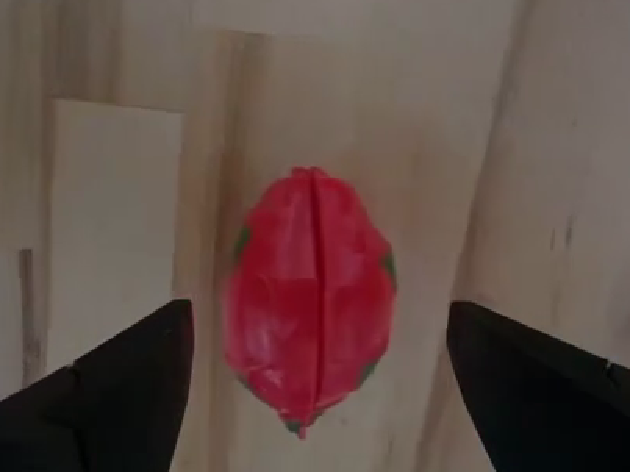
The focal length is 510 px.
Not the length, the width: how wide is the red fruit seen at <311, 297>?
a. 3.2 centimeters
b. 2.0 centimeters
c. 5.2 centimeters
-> c.
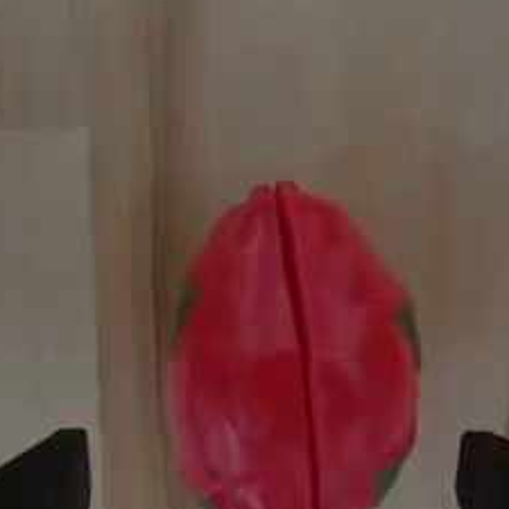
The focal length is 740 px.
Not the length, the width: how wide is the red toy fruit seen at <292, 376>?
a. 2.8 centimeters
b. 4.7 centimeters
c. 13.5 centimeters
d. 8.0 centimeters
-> b.
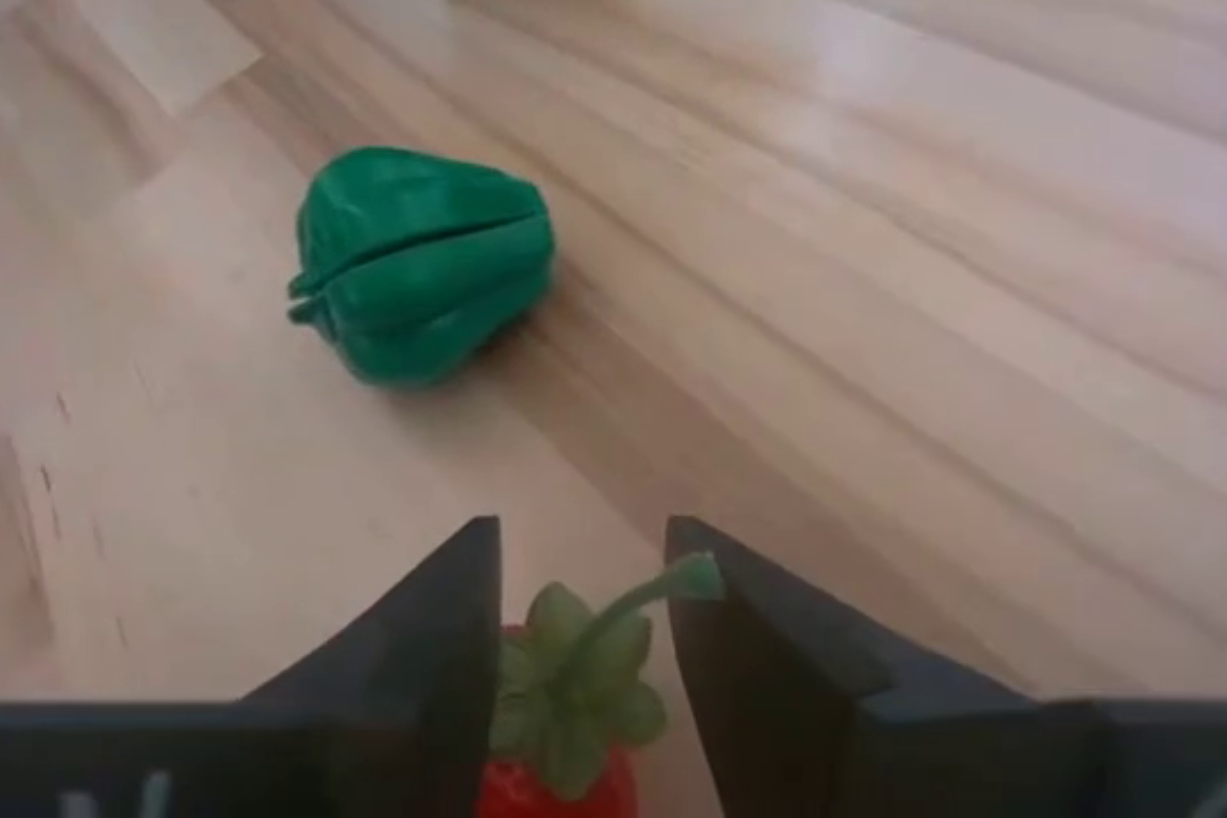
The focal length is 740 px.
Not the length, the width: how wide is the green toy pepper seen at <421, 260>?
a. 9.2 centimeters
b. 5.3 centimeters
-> b.
